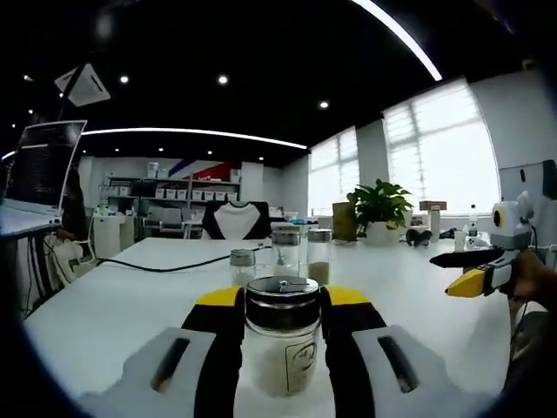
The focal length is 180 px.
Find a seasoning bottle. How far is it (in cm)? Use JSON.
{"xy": [319, 239], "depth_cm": 37.8}
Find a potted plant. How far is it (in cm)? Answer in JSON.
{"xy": [381, 205], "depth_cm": 88.8}
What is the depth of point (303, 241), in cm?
111.0
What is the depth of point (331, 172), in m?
3.82
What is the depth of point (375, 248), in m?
0.81
